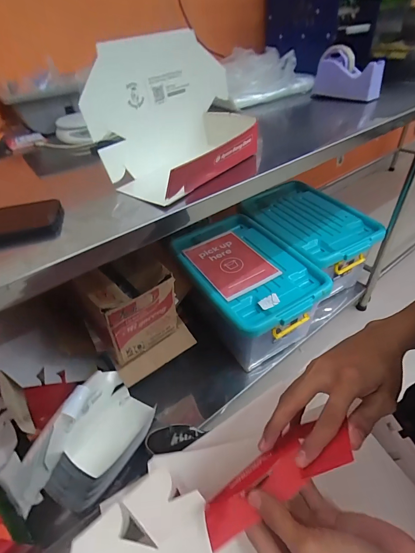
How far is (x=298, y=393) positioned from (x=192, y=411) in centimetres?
109.7

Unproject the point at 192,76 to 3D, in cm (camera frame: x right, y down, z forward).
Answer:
(-3.4, -46.1, 69.4)

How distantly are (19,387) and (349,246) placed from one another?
109.9 cm

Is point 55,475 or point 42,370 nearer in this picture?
point 55,475

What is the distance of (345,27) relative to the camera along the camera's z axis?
2.511ft

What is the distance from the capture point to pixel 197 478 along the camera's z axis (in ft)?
1.174

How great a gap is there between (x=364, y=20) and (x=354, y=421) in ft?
3.267

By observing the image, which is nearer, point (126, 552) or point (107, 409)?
point (126, 552)

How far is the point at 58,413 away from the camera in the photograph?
0.730 meters

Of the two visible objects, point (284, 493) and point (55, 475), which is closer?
point (284, 493)

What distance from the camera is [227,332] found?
43.49 inches

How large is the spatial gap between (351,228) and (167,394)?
862 mm

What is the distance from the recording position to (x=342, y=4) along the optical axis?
734 millimetres

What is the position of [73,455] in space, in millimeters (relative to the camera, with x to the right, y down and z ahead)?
(-347, 465, 785)

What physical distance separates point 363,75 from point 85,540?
0.945 meters

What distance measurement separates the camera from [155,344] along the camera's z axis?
89.4 centimetres

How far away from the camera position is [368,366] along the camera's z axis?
276 mm

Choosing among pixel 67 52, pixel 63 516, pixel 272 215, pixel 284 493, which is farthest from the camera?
pixel 272 215

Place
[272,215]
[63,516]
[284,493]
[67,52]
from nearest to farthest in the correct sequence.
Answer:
[284,493]
[67,52]
[63,516]
[272,215]

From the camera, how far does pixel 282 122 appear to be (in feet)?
2.715

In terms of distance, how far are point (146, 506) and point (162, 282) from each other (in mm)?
518

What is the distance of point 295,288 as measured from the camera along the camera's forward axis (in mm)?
901

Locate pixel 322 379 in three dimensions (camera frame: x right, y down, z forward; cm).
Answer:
(10.6, 9.5, 27.9)
